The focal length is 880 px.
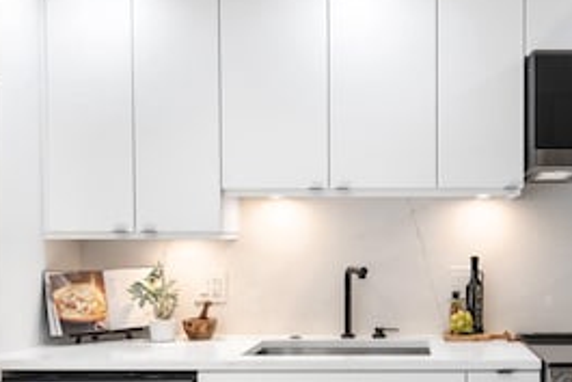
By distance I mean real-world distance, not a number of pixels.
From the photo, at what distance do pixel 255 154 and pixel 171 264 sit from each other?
0.64 meters

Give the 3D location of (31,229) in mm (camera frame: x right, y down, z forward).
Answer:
(-867, 141, 3159)

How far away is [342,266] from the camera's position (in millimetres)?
3429

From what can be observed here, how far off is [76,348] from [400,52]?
151 centimetres

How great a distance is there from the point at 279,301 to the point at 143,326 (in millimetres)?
523

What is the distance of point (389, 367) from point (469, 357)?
26 centimetres

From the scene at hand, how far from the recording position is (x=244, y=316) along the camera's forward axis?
3468 millimetres

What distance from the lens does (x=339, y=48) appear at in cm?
314

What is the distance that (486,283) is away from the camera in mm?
3336

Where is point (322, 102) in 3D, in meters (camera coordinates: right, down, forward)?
(0.13, -0.31, 3.14)

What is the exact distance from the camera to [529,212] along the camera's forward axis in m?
3.33

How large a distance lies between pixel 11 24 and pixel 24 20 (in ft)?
0.34

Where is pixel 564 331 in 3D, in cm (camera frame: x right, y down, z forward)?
(108, 54, 328)

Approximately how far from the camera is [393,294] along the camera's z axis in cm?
340

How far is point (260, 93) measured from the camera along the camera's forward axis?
10.4 ft

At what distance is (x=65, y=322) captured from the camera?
3.20m

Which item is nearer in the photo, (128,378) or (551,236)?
(128,378)

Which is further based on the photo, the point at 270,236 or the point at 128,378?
the point at 270,236

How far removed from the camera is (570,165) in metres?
2.82

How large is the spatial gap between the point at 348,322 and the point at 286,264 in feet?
1.14
